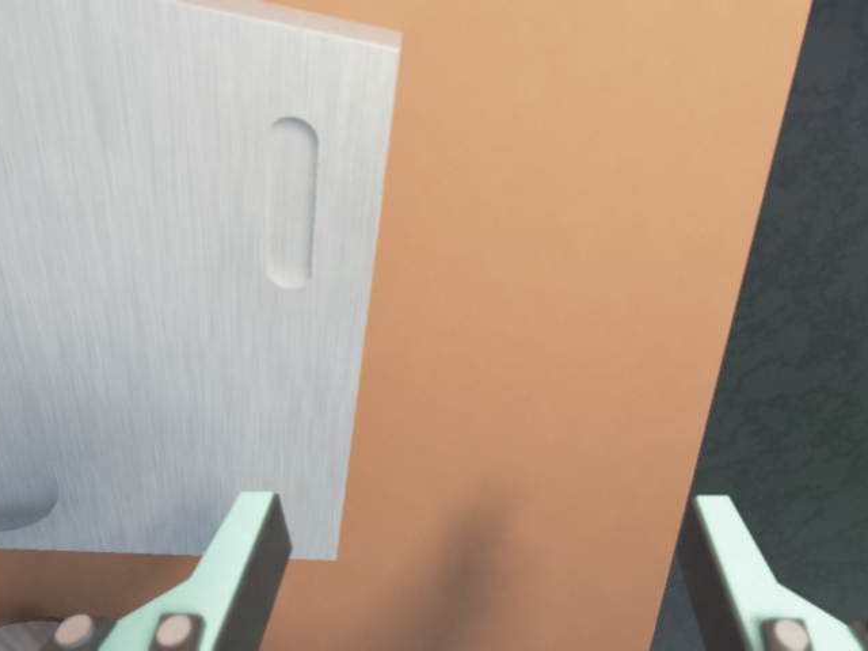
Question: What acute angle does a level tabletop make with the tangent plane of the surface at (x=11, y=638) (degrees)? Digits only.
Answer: 90

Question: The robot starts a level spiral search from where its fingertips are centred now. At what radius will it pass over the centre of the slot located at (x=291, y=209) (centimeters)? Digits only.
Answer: 6.0

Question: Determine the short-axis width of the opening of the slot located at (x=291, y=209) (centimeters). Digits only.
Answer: 1.1

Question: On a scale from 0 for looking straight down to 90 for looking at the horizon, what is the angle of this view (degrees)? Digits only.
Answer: 35

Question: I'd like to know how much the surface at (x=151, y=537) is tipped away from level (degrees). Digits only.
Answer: 0

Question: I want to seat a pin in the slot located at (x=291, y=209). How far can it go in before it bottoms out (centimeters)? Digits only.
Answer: 0.4

